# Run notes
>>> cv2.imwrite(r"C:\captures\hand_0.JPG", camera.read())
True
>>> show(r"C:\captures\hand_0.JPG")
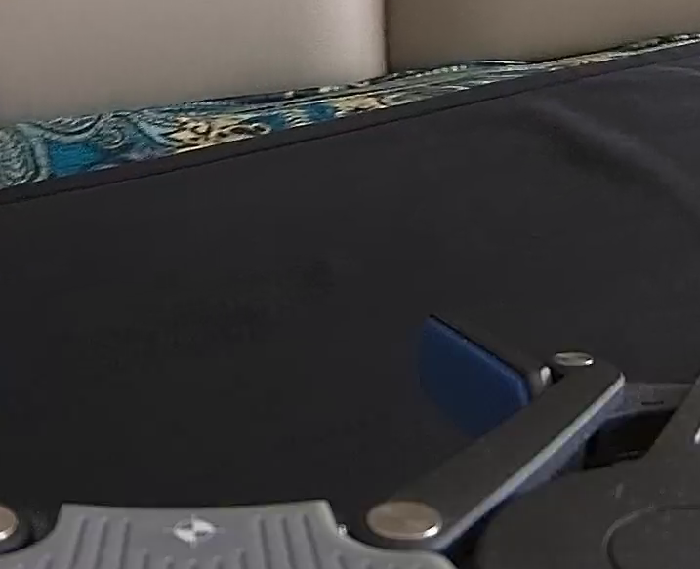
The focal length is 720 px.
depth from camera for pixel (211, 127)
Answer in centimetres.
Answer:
35.4
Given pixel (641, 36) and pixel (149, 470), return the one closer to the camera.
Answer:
pixel (149, 470)
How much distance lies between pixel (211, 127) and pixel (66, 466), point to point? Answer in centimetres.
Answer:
20.4
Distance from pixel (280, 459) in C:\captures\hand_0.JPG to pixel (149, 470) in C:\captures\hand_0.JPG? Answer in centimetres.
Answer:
3.8
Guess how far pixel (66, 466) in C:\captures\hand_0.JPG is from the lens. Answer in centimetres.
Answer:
20.3
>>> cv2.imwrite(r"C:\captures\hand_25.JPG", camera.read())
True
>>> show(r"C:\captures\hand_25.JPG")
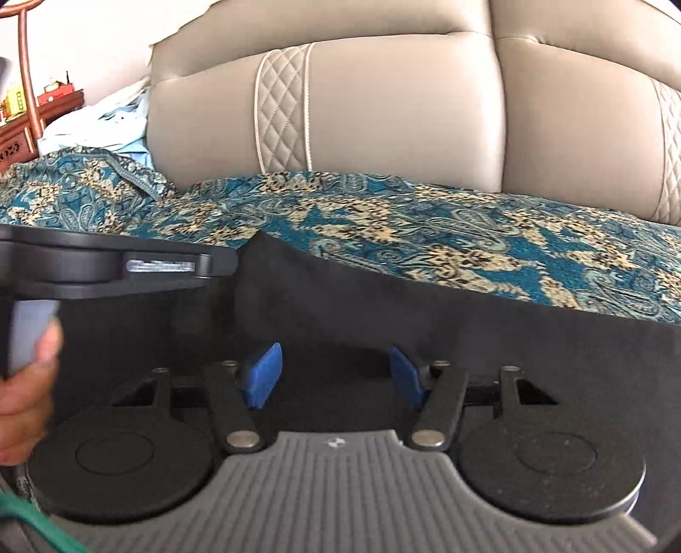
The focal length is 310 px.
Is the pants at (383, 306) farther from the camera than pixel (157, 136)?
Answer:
no
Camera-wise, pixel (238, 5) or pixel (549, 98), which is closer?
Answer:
pixel (549, 98)
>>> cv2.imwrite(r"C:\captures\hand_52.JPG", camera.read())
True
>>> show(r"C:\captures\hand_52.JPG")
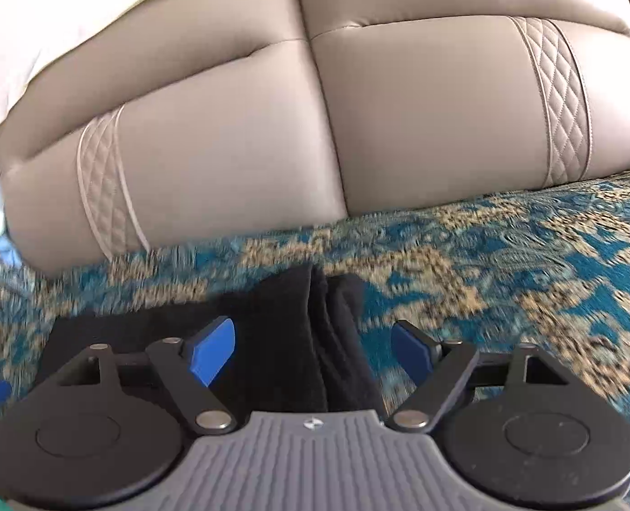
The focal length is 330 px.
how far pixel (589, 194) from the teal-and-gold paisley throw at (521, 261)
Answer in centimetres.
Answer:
20.5
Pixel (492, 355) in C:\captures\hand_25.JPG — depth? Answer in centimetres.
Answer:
13.3
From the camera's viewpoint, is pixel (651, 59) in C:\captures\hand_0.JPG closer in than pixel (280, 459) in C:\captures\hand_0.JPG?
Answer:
no
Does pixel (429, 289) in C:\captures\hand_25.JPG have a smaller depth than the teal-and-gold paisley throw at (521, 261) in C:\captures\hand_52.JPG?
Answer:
yes
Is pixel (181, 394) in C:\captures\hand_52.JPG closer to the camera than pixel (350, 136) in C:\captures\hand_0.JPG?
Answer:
yes
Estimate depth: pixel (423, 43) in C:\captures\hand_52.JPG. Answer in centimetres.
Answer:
34.6
